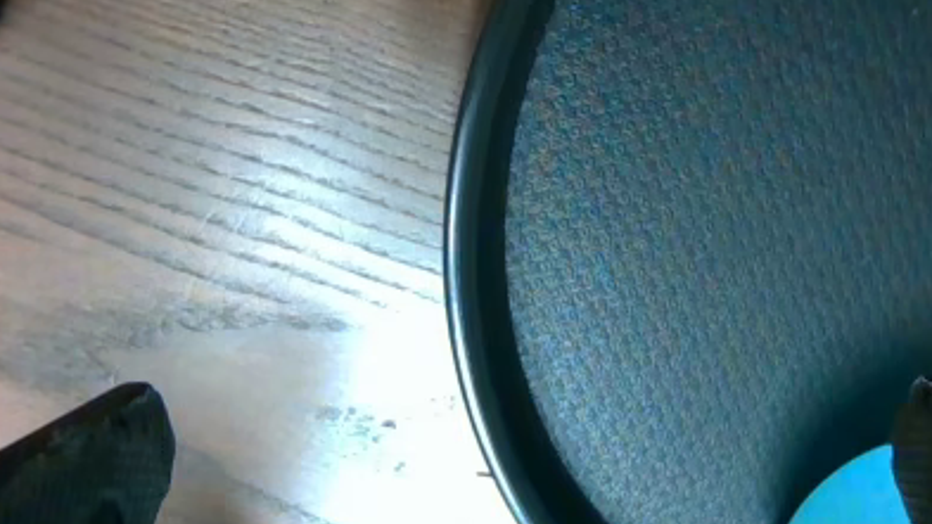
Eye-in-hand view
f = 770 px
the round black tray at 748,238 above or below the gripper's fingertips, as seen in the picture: above
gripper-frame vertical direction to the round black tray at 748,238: down
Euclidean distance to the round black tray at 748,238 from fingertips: 143 mm
